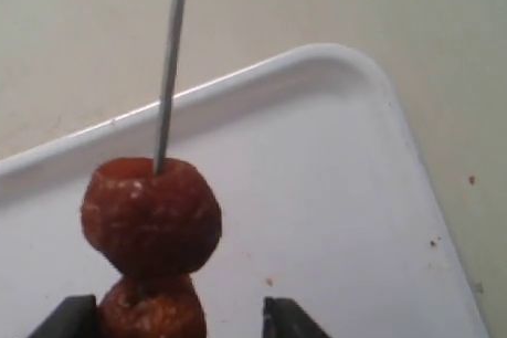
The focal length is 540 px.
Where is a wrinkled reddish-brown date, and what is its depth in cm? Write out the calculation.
Location: (154, 224)
Endpoints: (151, 160), (151, 276)
Apparent size = 276 - 160 = 116 px
Actual size ≈ 2.3 cm
Distance from the camera = focal length · actual size / apparent size = 540 · 2.3 / 116 = 10.7 cm
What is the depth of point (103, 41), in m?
0.249
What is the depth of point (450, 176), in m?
0.233
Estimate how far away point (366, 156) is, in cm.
23.5
